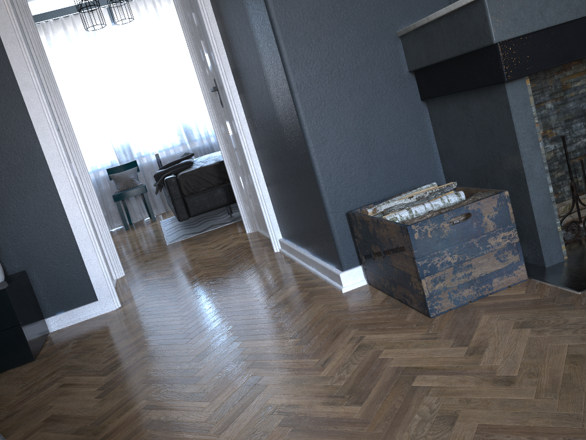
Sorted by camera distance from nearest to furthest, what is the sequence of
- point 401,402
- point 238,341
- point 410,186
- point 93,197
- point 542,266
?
point 401,402, point 542,266, point 238,341, point 410,186, point 93,197

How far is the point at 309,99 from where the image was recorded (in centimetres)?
233

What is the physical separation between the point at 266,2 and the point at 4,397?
195 centimetres

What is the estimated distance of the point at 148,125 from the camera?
7827mm

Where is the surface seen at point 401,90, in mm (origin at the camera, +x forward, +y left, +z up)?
(2425, -456, 545)

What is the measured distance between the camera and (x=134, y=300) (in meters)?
3.36

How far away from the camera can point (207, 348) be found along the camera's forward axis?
2243 millimetres

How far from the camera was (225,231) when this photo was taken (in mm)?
4813

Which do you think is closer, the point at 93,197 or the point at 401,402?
the point at 401,402

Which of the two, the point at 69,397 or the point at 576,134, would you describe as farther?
the point at 576,134

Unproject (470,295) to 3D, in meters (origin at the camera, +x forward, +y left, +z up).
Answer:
(1.93, -0.60, -0.25)

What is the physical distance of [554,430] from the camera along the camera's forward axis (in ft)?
3.93

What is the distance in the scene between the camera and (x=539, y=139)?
6.54ft

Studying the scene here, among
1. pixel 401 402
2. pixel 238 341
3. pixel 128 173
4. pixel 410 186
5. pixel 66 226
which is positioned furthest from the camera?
pixel 128 173

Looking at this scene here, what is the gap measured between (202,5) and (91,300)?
1809 millimetres

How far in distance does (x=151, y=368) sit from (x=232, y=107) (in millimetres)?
1711

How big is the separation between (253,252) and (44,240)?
1261 mm

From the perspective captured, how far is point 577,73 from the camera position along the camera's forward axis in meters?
2.58

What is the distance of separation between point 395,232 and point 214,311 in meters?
1.10

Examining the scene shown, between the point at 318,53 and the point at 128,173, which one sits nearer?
the point at 318,53

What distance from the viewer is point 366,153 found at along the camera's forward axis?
7.92ft

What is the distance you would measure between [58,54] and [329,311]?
641 cm

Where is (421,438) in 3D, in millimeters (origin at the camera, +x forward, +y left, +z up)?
(1294, -289, -492)
